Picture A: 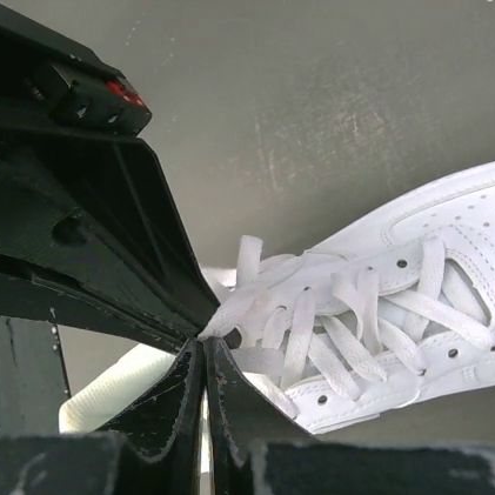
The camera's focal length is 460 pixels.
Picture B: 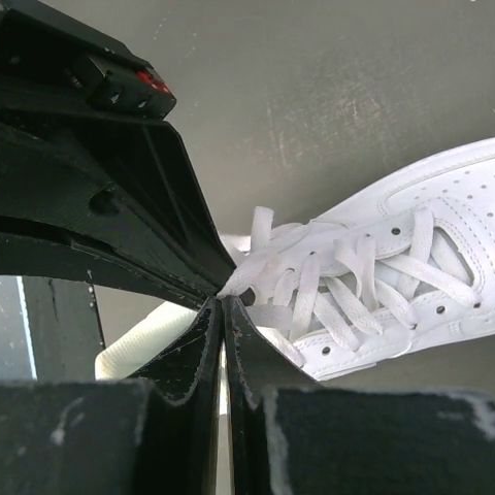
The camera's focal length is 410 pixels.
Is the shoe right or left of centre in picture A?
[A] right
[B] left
[A] right
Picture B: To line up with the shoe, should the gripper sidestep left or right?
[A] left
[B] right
[B] right
